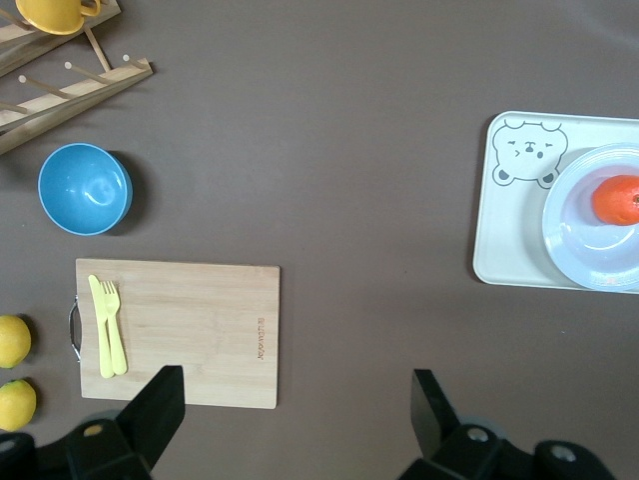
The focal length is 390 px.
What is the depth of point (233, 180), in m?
0.610
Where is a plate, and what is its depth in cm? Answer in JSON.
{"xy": [595, 252], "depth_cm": 60.7}
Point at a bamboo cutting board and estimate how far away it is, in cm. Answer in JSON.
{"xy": [203, 317], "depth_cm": 62.4}
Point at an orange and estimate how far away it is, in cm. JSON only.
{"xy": [615, 197], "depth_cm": 54.4}
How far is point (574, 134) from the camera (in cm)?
58.8
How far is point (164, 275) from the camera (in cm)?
61.7
